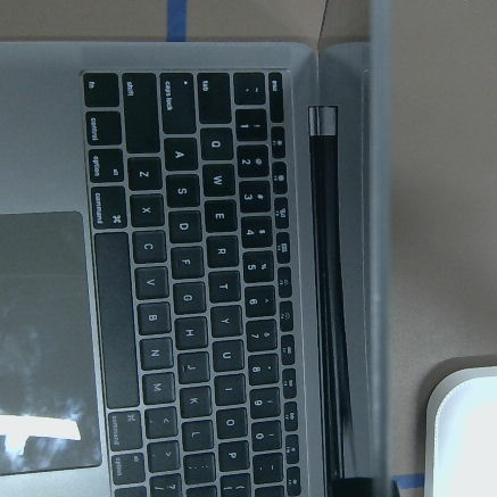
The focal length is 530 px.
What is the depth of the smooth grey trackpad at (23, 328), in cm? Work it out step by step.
Actual size: about 14.1 cm
Endpoints: (17, 215), (32, 470)
Size in the image = sqrt((32 - 17)^2 + (470 - 215)^2) = 255 px
Distance from the camera = focal length * actual size / size in the image = 530 * 14.1 / 255 = 29.3 cm
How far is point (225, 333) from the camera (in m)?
0.297
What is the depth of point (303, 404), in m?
0.313
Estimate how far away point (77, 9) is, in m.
0.268
